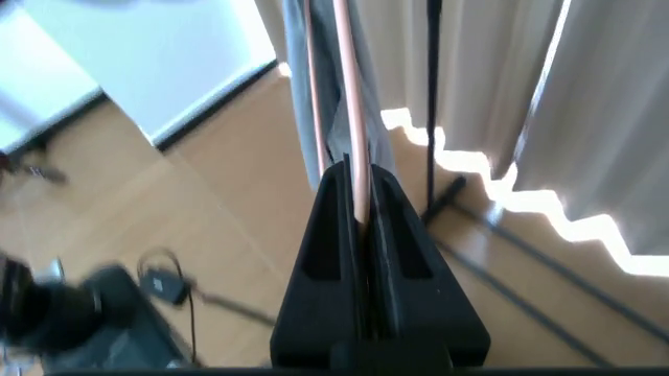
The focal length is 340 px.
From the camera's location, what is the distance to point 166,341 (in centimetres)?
42.8

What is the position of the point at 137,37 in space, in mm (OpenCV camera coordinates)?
(-836, -647, 1421)

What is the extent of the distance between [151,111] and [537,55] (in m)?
1.609

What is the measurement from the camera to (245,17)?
1.708 metres

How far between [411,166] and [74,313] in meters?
1.193

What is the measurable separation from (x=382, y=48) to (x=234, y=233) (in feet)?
2.981

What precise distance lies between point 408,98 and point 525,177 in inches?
19.21

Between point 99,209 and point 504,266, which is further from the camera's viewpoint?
point 99,209

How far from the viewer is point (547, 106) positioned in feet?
2.770

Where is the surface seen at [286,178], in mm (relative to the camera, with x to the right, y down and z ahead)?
(-201, -46, 1468)

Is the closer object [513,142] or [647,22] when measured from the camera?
[647,22]

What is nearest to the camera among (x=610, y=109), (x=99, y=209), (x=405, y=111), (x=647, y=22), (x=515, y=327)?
(x=647, y=22)

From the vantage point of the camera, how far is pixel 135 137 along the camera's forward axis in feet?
6.258

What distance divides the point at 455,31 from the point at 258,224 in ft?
3.198

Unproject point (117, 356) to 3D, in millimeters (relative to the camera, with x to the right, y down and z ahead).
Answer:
(-273, 213, 421)

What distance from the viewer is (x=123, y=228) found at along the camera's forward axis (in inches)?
61.84

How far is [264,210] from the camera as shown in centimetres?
140.9

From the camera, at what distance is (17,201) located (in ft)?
6.266

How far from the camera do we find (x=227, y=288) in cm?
126.4

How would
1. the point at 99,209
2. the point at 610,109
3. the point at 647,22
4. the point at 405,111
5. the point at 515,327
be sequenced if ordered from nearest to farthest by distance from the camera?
the point at 647,22 → the point at 610,109 → the point at 515,327 → the point at 405,111 → the point at 99,209

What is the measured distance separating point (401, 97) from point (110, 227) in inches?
57.58

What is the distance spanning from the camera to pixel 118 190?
5.626ft

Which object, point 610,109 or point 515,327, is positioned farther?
point 515,327
